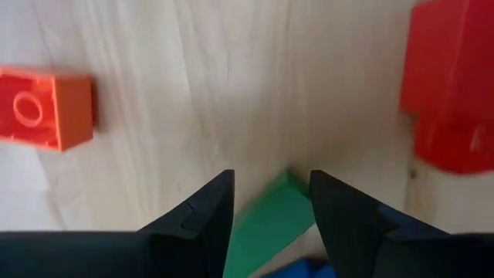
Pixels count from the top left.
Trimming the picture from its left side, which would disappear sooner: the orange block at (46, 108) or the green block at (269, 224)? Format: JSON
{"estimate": "the orange block"}
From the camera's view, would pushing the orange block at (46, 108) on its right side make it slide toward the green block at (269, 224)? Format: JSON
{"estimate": "no"}
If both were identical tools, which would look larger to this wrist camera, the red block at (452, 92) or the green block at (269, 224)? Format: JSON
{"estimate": "the red block"}
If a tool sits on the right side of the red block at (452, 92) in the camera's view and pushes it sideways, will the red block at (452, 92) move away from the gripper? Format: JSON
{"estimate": "no"}
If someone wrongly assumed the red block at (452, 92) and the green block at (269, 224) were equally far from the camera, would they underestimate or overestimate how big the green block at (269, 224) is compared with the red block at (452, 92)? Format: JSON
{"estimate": "underestimate"}
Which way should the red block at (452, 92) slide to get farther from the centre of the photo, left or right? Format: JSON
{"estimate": "right"}
